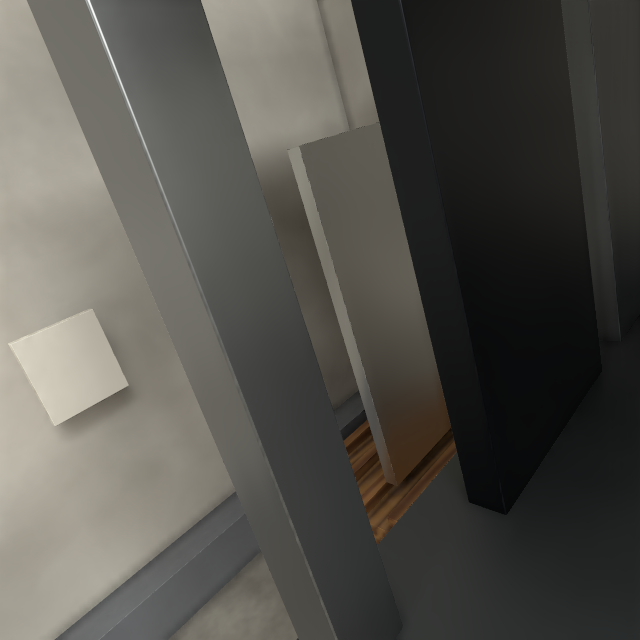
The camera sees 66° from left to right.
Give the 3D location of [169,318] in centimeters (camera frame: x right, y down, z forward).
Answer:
(-9.0, -0.1, 29.1)

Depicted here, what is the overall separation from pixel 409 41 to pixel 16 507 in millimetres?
1556

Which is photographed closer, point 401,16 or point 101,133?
point 101,133

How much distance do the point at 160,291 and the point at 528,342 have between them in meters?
0.352

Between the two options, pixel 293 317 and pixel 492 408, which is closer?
pixel 293 317

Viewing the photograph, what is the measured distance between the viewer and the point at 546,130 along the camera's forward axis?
0.479 metres

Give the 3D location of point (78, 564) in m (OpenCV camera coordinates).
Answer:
(-0.736, 0.746, 1.489)

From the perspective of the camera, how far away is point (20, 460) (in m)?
1.370

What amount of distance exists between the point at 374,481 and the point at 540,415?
4.512ft

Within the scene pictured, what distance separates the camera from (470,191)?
388 mm

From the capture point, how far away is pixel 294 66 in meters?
1.977

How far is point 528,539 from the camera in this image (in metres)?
0.426

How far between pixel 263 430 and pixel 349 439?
70.19 inches

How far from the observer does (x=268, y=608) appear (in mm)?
1553

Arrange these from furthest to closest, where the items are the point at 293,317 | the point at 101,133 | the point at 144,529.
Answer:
the point at 144,529, the point at 293,317, the point at 101,133

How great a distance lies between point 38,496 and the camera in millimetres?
1406

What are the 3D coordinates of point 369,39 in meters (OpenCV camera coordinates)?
(0.035, -0.198, 0.345)

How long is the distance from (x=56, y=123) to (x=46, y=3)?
1383 millimetres

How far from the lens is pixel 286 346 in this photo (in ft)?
0.955

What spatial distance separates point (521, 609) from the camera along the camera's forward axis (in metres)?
0.371

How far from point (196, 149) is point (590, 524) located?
1.420 feet

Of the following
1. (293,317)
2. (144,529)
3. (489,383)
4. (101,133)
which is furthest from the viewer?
(144,529)

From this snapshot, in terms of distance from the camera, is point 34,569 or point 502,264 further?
point 34,569
